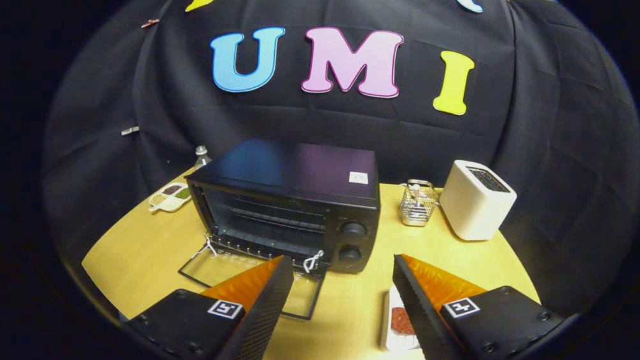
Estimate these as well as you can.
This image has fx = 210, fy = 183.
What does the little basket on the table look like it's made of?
It looks like it's made of metal wire.
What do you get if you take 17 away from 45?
28
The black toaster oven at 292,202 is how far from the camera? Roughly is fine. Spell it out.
twenty-nine centimetres
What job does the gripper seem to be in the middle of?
Working with a toaster oven
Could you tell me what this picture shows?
A two-fingered gripper reaches over a table with an open black appliance, a white device, a small wire basket and some dishes, in front of a dark curtain with colourful letters.
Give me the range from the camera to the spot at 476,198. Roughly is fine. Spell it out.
thirty-seven centimetres
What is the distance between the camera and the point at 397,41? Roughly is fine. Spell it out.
fifty-seven centimetres
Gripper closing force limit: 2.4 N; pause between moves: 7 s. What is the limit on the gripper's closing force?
The closing force limit is 2.4 N.
